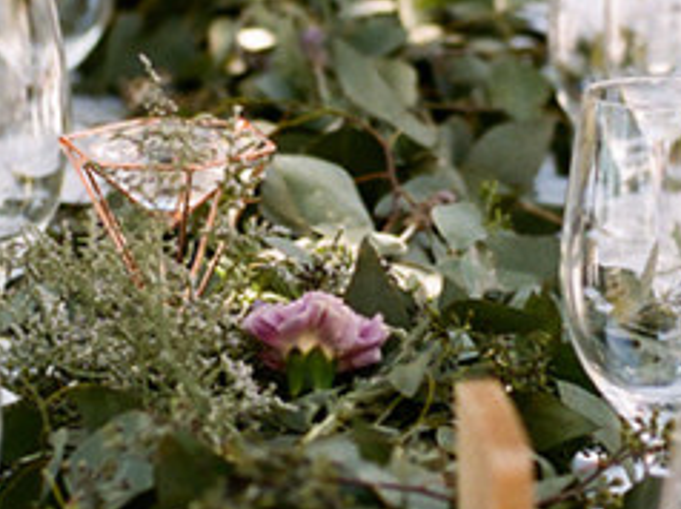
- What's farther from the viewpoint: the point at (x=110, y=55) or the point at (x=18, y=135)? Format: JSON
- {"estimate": "point at (x=110, y=55)"}
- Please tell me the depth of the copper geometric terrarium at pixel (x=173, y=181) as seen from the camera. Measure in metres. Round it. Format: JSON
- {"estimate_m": 2.0}
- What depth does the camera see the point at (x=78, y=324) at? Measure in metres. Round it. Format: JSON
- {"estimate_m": 1.9}
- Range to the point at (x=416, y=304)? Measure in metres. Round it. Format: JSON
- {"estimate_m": 2.0}
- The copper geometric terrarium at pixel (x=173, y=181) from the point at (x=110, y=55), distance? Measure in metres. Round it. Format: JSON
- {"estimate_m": 0.5}
